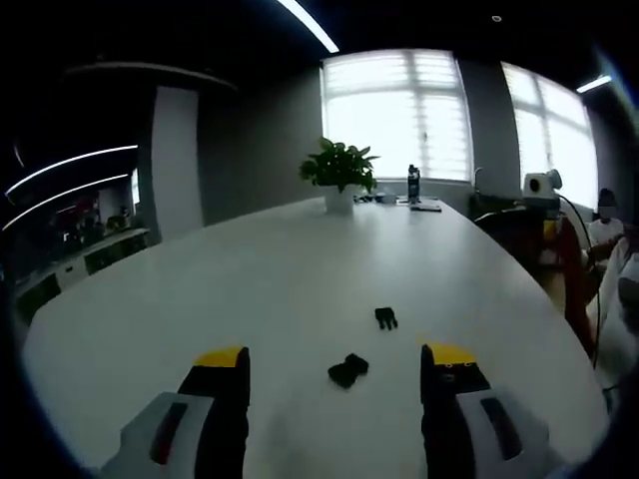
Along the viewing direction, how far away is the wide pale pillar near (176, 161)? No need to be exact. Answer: The depth is 1.99 m.
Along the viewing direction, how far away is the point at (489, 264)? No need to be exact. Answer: The depth is 0.32 m.
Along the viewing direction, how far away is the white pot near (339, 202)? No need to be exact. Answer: The depth is 0.97 m.
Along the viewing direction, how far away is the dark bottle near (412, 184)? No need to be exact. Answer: The depth is 1.19 m.
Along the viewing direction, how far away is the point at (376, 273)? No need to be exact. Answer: The depth is 0.33 m.
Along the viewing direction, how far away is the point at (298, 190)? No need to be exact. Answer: The depth is 2.49 m.
